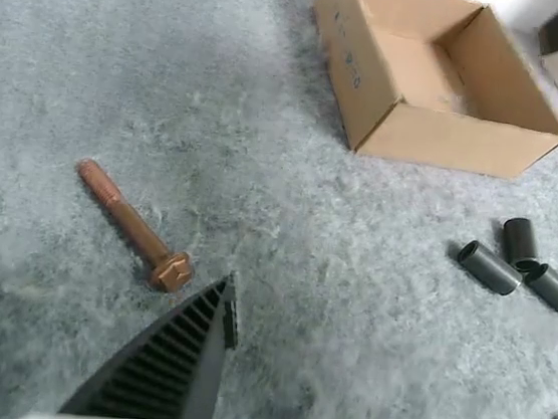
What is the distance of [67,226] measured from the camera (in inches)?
7.72

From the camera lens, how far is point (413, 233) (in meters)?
0.283

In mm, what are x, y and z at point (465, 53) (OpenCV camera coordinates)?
(165, -138, 412)

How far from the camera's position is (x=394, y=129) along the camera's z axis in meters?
0.282

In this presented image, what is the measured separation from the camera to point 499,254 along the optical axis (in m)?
0.305

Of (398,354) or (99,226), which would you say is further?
(398,354)

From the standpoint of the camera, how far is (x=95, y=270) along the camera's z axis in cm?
19.1

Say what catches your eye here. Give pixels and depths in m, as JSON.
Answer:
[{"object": "cardboard box", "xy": [426, 140], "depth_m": 0.297}]

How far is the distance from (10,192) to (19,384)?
0.081 m

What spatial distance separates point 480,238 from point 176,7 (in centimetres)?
25.4

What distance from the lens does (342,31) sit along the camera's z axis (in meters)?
0.323

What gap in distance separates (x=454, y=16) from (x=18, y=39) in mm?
339

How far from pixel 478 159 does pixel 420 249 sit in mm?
94

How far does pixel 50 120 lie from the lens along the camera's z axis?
221mm

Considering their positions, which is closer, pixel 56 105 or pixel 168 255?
pixel 168 255

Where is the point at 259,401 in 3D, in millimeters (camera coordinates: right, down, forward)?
(-8, 81, 190)

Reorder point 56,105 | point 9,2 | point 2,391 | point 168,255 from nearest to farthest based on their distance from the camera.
point 2,391, point 168,255, point 56,105, point 9,2

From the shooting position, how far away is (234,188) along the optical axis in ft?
0.803
